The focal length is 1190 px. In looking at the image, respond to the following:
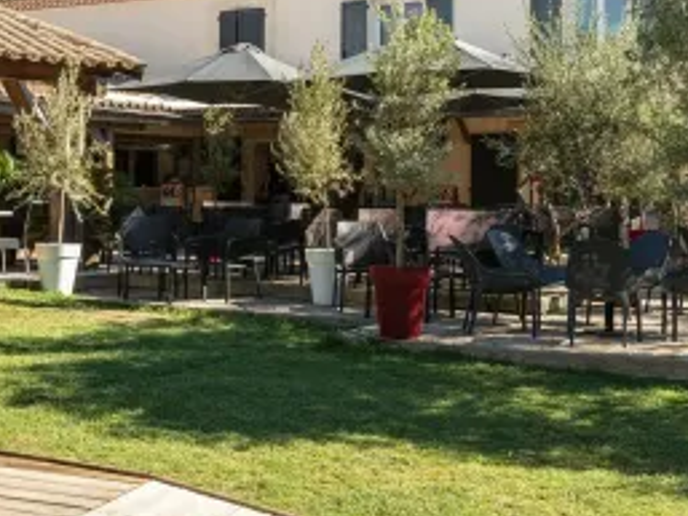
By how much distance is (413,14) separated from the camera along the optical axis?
75.1 feet

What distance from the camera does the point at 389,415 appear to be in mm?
7036

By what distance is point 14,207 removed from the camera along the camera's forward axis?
51.5 feet

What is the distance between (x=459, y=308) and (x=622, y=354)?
350cm

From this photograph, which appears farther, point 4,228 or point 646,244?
point 4,228

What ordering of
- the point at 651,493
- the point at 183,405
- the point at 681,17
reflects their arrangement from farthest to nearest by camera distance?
1. the point at 681,17
2. the point at 183,405
3. the point at 651,493

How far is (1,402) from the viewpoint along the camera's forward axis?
679 cm

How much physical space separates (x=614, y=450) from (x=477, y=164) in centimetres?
1679

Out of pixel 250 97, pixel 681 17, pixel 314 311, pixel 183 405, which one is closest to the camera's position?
pixel 183 405

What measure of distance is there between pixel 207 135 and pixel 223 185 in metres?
1.05

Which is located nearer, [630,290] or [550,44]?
[630,290]

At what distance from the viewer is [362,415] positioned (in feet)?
23.0

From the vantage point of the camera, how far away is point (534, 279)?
9795mm

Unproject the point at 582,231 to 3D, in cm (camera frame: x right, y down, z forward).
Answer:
(268, -32, 1403)

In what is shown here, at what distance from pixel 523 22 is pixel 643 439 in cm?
1608

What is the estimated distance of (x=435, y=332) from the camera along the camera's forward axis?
10206 millimetres

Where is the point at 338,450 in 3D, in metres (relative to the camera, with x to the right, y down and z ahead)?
(-0.04, 0.96, 6.10)

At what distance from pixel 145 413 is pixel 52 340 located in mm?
2818

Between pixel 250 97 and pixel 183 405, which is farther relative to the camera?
pixel 250 97

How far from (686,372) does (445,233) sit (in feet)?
13.1

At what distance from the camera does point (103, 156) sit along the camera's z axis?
15.6m

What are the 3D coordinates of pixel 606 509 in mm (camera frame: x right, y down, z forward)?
(1084, 1048, 5278)

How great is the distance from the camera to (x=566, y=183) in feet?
51.8
